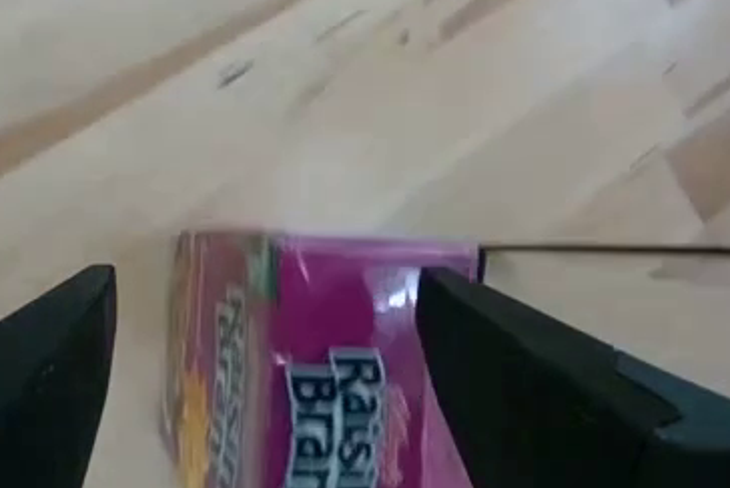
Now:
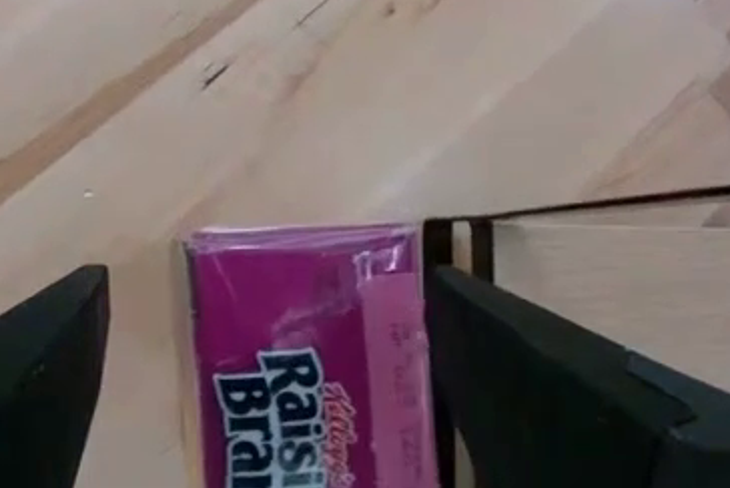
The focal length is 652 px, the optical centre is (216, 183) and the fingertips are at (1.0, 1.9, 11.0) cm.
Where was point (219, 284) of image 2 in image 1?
[299, 281]
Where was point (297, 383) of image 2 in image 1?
[362, 384]
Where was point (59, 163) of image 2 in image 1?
[71, 141]
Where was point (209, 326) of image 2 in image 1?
[285, 321]
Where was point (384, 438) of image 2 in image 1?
[431, 442]
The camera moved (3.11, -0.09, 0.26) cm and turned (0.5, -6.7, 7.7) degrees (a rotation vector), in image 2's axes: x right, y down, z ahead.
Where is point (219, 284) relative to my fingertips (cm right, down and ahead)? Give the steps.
Same point in image 1: (299, 281)
Lens distortion: small
Corrected for the turn = (299, 281) rotated by (-0.5, 6.7, -7.7) degrees = (391, 272)
Parallax in x = 391 - 219 = 172 px
Pixels from centre = 391 - 216 = 175 px
Depth = (focal length * move right - pixels from centre * move ahead) / parallax = (652 * 3.11 - 175 * 0.26) / 172 = (2027.72 - 45.5) / 172 = 1982.22 / 172 = 11.5 cm
Right of the camera = (x - centre x) * depth / focal length = (219 - 216) * 11.5 / 652 = 0.1 cm
Down from the camera = (y - centre y) * depth / focal length = (284 - 183) * 11.5 / 652 = 1.8 cm
From the fingertips = (right, down, depth) - fingertips = (0.1, 1.8, 11.5) - (1.0, 1.9, 11.0) = (-0.9, -0.1, 0.5) cm
Would closing now pinch that exact spot? maybe
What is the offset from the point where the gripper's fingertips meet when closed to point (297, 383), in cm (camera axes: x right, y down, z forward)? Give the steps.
Same point in image 1: (362, 384)
Lens distortion: small
Corrected for the turn = (362, 384) rotated by (-0.5, 6.7, -7.7) degrees = (472, 370)
Parallax in x = 472 - 297 = 175 px
Pixels from centre = 472 - 216 = 256 px
Depth = (focal length * move right - pixels from centre * move ahead) / parallax = (652 * 3.11 - 256 * 0.26) / 175 = (2027.72 - 66.56) / 175 = 1961.16 / 175 = 11.2 cm
Right of the camera = (x - centre x) * depth / focal length = (297 - 216) * 11.2 / 652 = 1.4 cm
Down from the camera = (y - centre y) * depth / focal length = (383 - 183) * 11.2 / 652 = 3.4 cm
From the fingertips = (right, down, depth) - fingertips = (1.4, 3.4, 11.2) - (1.0, 1.9, 11.0) = (0.4, 1.5, 0.2) cm
Would closing now pinch that exact spot? maybe
